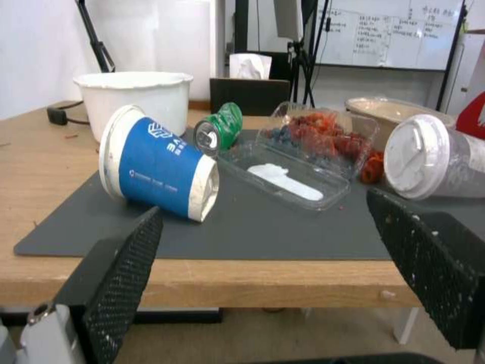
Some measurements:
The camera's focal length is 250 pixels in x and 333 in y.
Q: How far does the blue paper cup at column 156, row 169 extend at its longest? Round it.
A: 13 centimeters
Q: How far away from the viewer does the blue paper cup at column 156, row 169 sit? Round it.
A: 26 centimeters
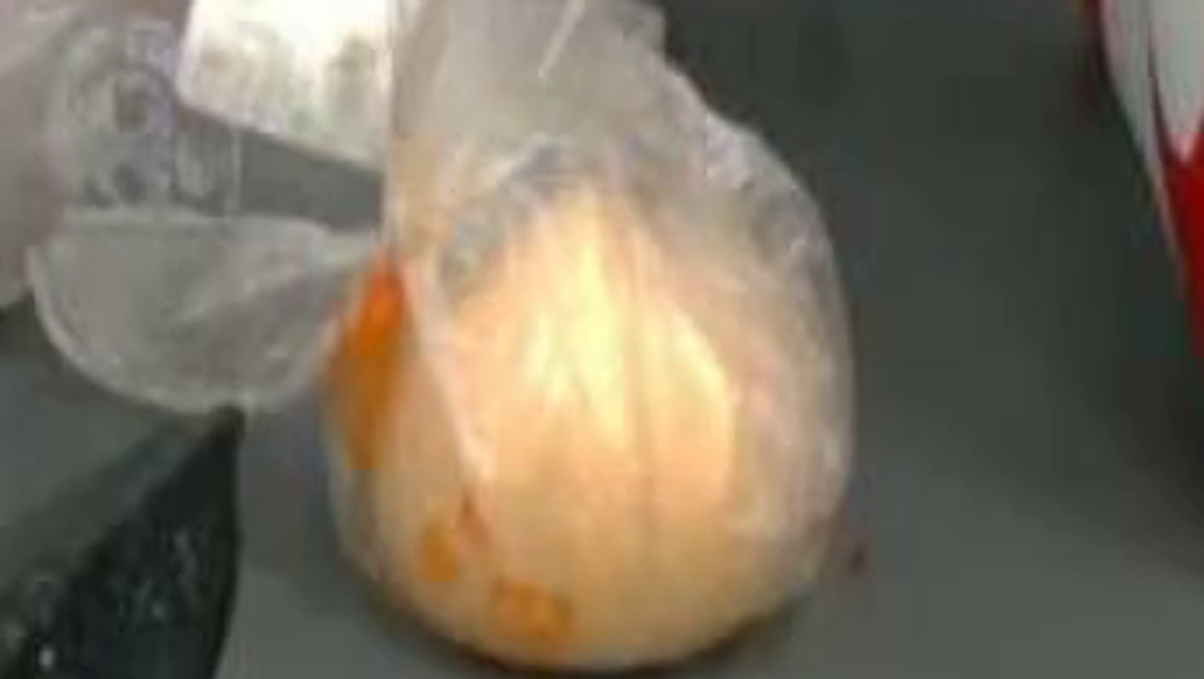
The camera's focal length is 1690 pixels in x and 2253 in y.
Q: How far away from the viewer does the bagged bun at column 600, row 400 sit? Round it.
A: 27 centimeters
